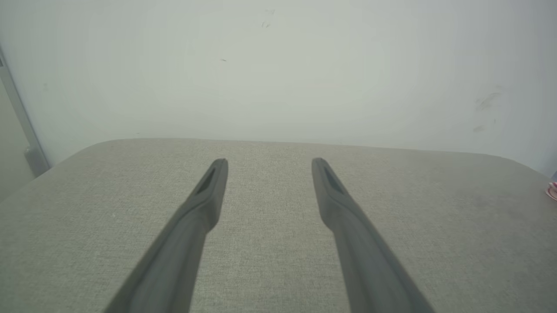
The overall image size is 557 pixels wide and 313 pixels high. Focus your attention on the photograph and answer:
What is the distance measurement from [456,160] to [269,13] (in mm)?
571

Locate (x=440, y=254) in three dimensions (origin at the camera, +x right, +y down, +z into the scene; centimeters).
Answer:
(19.4, 12.8, 24.8)

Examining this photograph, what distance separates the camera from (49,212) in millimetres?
267

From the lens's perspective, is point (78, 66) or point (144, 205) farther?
point (78, 66)

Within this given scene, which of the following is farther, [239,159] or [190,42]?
[190,42]

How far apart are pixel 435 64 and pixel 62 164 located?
0.93 meters

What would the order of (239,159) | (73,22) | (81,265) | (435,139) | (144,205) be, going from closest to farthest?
1. (81,265)
2. (144,205)
3. (239,159)
4. (73,22)
5. (435,139)

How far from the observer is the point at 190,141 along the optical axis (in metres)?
0.48

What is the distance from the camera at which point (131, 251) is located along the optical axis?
225mm

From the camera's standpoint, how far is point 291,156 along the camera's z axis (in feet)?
1.44

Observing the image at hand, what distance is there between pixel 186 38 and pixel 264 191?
475mm

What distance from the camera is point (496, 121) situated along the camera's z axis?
70.0 centimetres

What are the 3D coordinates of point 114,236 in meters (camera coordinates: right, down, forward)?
(-0.186, 0.103, 0.240)

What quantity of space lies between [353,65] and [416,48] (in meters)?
0.18

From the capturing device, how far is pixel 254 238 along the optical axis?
0.25 m

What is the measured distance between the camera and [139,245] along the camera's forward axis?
23.1cm

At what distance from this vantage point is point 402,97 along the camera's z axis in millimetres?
651

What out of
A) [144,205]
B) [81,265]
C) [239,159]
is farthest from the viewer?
[239,159]

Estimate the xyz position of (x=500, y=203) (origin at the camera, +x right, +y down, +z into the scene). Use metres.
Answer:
(0.372, 0.094, 0.340)

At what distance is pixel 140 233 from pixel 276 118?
19.22 inches

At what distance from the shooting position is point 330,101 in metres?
0.65

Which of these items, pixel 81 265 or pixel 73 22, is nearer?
pixel 81 265

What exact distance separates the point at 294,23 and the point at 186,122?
0.42 meters
